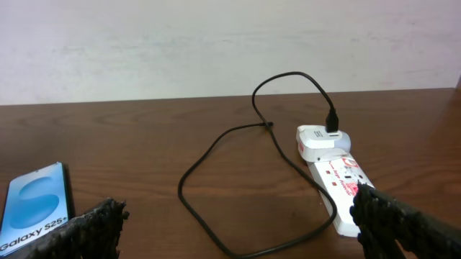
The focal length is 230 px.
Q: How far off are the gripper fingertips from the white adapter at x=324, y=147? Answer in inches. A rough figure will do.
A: 10 in
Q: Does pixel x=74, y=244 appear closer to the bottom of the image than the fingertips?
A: yes
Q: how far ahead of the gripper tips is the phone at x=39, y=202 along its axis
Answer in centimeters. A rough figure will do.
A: 17 cm
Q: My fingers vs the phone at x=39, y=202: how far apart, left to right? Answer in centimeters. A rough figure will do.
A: left by 26 cm
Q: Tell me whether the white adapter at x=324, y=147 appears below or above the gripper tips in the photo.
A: above
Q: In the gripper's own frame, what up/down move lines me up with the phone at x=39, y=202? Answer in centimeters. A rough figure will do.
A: down by 16 cm
